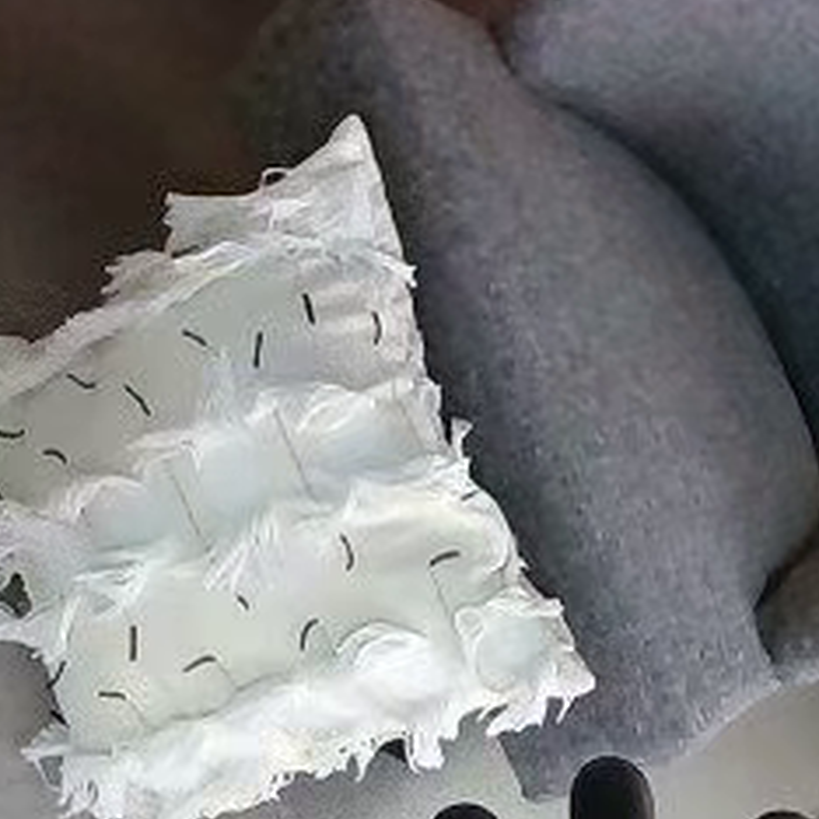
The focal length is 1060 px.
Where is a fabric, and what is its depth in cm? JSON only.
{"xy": [246, 551], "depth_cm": 64.3}
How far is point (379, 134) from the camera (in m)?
0.74
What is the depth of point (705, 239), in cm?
112.6
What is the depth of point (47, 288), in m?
0.93
